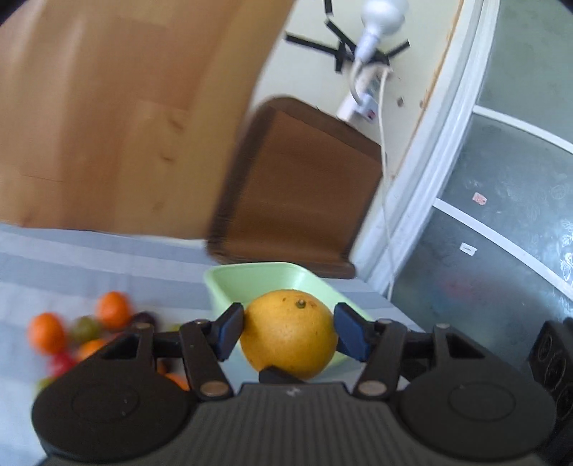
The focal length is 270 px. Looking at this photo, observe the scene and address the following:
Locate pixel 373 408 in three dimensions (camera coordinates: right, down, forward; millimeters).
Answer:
(19, 37, 52)

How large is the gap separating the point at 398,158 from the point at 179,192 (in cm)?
52.7

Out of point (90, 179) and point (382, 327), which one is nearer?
point (382, 327)

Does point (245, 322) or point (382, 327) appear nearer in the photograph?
point (382, 327)

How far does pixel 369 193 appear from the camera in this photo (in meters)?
0.61

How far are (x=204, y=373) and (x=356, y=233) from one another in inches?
24.76

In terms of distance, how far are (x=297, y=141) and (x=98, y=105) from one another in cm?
33.5

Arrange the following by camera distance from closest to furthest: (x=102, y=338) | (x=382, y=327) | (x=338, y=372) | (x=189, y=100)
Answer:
(x=382, y=327) < (x=102, y=338) < (x=338, y=372) < (x=189, y=100)

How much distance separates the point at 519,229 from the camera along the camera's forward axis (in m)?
0.40

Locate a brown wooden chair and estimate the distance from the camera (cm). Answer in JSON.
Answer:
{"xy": [304, 186], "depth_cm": 50.2}

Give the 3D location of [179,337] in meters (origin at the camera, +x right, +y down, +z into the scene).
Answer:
(-0.041, 0.032, 0.086)

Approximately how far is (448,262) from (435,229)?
0.289ft

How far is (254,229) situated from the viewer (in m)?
0.50

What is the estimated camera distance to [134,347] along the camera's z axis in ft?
0.26

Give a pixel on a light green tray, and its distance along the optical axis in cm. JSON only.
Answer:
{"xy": [250, 277], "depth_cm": 34.3}

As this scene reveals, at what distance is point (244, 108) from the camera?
1.261 ft

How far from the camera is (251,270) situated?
1.122ft

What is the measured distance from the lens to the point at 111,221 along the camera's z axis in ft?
1.18

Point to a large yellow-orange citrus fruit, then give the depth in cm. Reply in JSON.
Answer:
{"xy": [288, 335], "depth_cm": 11.9}

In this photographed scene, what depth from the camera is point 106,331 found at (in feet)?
0.63
